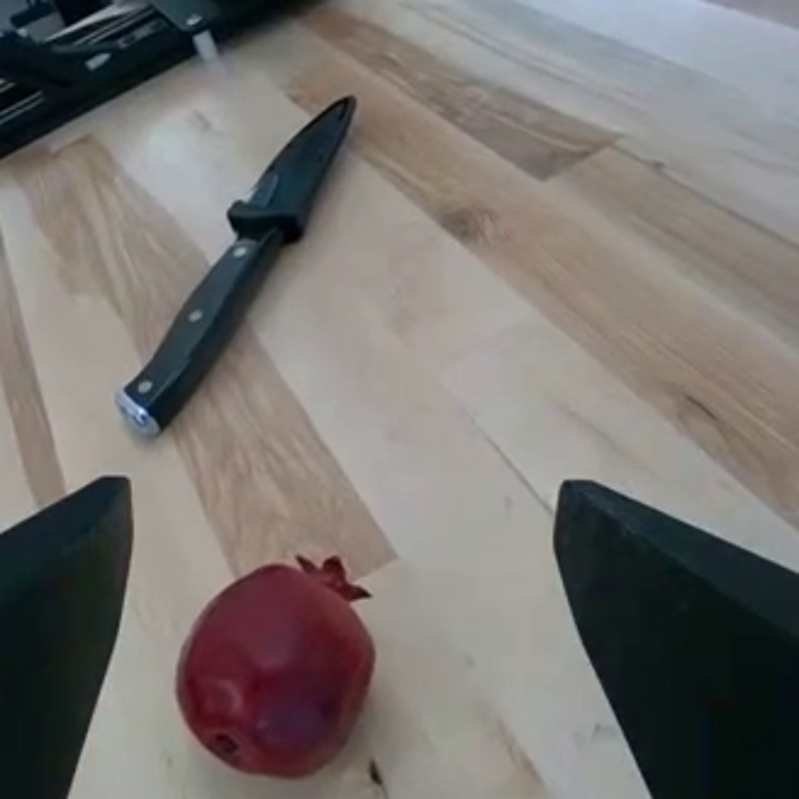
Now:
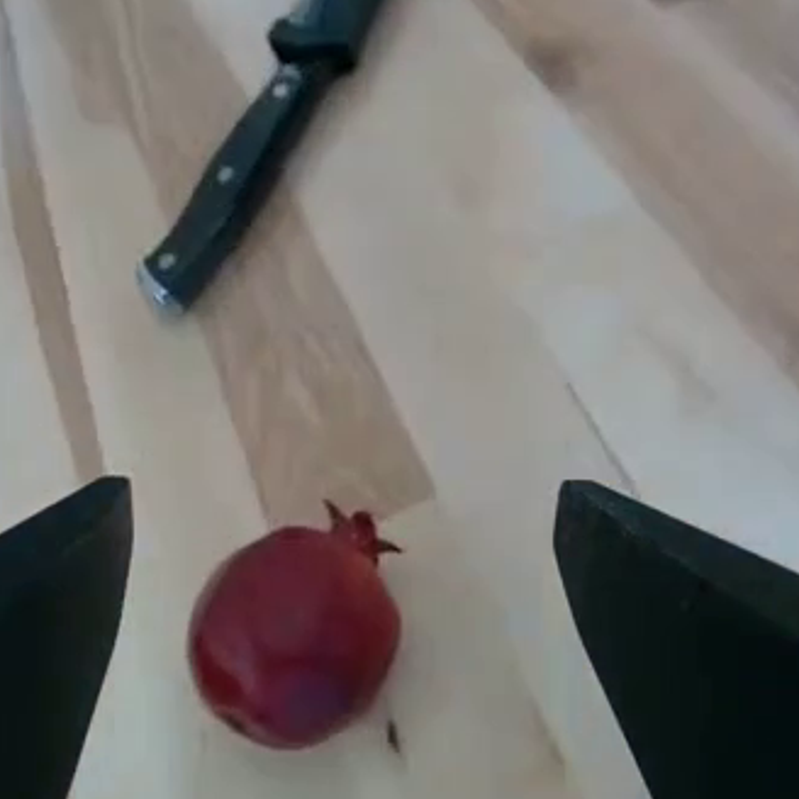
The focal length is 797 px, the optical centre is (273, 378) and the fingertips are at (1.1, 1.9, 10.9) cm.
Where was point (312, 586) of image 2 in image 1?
[293, 614]
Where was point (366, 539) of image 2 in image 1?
[339, 582]
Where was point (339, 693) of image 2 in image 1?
[322, 714]
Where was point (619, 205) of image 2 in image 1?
[527, 317]
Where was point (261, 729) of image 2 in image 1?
[250, 747]
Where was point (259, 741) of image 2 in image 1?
[246, 769]
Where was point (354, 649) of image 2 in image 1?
[334, 672]
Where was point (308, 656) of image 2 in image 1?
[292, 678]
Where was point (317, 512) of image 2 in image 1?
[292, 564]
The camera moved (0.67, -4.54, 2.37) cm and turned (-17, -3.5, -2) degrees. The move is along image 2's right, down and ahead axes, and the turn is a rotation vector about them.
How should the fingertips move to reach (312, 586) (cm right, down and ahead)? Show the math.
Same point in image 1: (293, 614)
Lens distortion: small
With the camera's turn undone = (293, 614) rotated by (17, 3.5, 2) degrees = (336, 373)
Parallax in y = 373 - 586 = -213 px
Pixels from centre = 373 - 378 = -5 px
Depth = (focal length * move down - pixels from centre * move ahead) / parallax = (797 * (-4.54) - (-5) * 2.37) / (-213) = (-3618.38 - (-11.85)) / (-213) = -3606.53 / (-213) = 16.9 cm
Right of the camera = (x - centre x) * depth / focal length = (312 - 273) * 16.9 / 797 = 0.8 cm
Down from the camera = (y - centre y) * depth / focal length = (586 - 378) * 16.9 / 797 = 4.4 cm
From the fingertips = (right, down, depth) - fingertips = (0.8, 4.4, 16.9) - (1.1, 1.9, 10.9) = (-0.3, 2.5, 6.0) cm
Would closing now pinch that exact spot? no
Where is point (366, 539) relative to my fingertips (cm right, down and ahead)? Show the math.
Same point in image 1: (339, 582)
Lens distortion: small
With the camera's turn undone = (339, 582) rotated by (17, 3.5, 2) degrees = (383, 345)
Parallax in y = 345 - 539 = -194 px
Pixels from centre = 345 - 378 = -33 px
Depth = (focal length * move down - pixels from centre * move ahead) / parallax = (797 * (-4.54) - (-33) * 2.37) / (-194) = (-3618.38 - (-78.21)) / (-194) = -3540.17 / (-194) = 18.2 cm
Right of the camera = (x - centre x) * depth / focal length = (366 - 273) * 18.2 / 797 = 2.1 cm
Down from the camera = (y - centre y) * depth / focal length = (539 - 378) * 18.2 / 797 = 3.7 cm
From the fingertips = (right, down, depth) - fingertips = (2.1, 3.7, 18.2) - (1.1, 1.9, 10.9) = (1.0, 1.8, 7.3) cm
Would closing now pinch that exact spot? no
